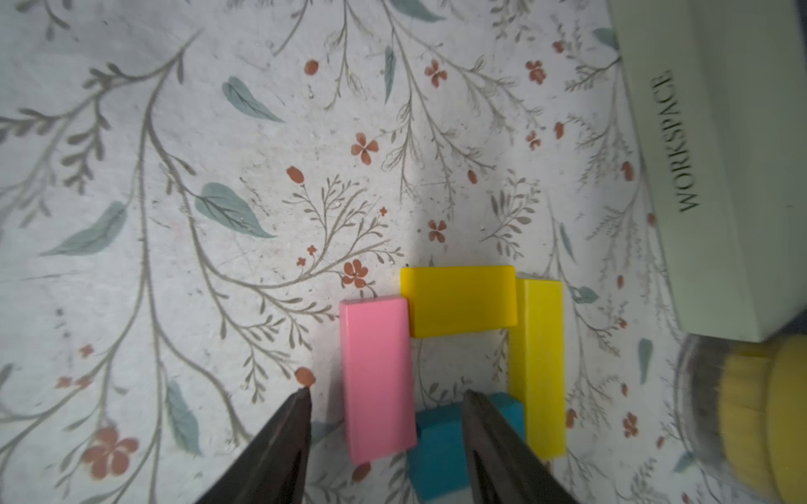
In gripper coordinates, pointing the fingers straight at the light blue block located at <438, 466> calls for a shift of 20 millimetres right and 52 millimetres down.
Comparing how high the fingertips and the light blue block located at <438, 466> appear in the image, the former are higher.
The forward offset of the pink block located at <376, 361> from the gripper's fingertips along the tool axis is 24 millimetres.
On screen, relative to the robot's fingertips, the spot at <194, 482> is lower.
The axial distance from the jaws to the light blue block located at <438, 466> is 10 millimetres.
